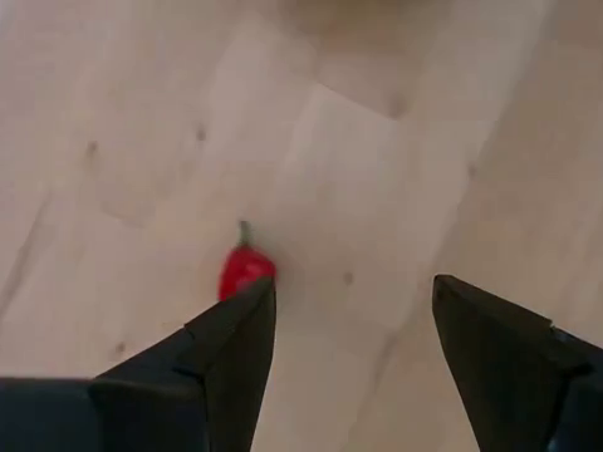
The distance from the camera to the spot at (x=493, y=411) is 3.0 in.
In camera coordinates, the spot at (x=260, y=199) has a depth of 8.1 in.
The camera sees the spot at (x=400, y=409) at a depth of 8.5 in.
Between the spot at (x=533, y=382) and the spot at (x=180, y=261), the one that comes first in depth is the spot at (x=533, y=382).
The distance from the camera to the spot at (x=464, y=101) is 8.2 in.
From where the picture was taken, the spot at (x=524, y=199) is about 8.4 in away.
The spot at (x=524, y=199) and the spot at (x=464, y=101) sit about 2.4 in from each other.
